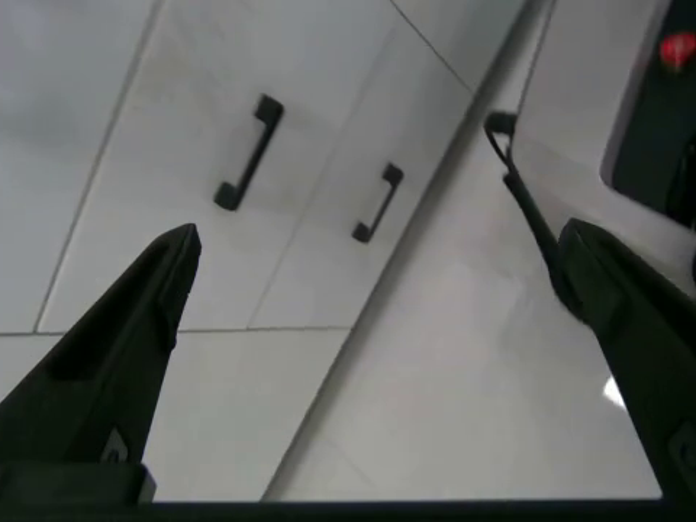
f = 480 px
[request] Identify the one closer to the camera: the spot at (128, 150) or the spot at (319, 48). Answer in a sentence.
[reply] The spot at (128, 150) and the spot at (319, 48) differ in depth, and the closer of them is the spot at (128, 150).
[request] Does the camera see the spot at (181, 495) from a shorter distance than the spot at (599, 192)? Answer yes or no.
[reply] No
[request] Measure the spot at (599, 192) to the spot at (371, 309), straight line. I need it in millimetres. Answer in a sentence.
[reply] Going straight from the spot at (599, 192) to the spot at (371, 309) covers 392 millimeters.
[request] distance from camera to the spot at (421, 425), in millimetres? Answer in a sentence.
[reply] Along the camera's viewing axis, the spot at (421, 425) is 713 millimeters out.
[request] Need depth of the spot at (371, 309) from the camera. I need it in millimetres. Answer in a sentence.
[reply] The estimated depth of the spot at (371, 309) from the camera is 747 millimeters.
